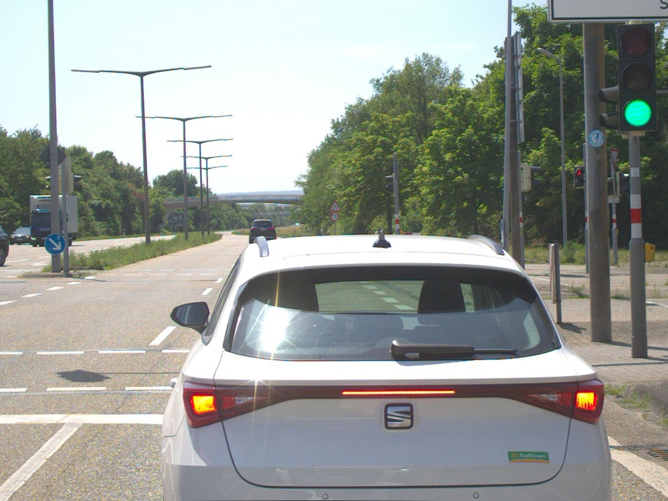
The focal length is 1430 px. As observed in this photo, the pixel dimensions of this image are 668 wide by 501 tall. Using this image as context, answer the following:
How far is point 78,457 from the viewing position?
30.4ft

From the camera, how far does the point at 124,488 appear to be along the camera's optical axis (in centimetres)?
817

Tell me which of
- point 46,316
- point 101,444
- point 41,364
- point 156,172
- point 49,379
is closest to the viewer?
point 101,444

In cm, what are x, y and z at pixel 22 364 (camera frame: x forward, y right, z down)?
(1519, -332, 120)

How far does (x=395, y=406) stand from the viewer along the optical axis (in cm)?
480

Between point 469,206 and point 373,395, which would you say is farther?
point 469,206

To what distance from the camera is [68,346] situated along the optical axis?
17264 millimetres

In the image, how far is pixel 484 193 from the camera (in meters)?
64.6

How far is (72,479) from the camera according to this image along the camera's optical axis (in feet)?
27.8

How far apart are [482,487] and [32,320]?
17874 millimetres

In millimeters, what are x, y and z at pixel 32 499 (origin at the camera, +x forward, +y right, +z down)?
(7769, -1643, 1351)

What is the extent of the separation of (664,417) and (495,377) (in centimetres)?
651

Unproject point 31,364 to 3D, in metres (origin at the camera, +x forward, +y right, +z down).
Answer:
(15.06, -3.19, 1.19)

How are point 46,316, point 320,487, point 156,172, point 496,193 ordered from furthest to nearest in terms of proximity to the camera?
point 156,172
point 496,193
point 46,316
point 320,487

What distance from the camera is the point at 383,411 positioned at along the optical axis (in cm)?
478

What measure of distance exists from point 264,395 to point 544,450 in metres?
1.24

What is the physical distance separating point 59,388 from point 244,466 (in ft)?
27.7

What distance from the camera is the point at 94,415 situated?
36.6ft

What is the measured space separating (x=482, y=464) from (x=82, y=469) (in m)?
4.53

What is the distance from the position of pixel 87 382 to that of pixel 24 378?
0.83m

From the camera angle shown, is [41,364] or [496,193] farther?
[496,193]

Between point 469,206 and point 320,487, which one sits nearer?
point 320,487

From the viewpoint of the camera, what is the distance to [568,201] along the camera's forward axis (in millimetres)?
60046
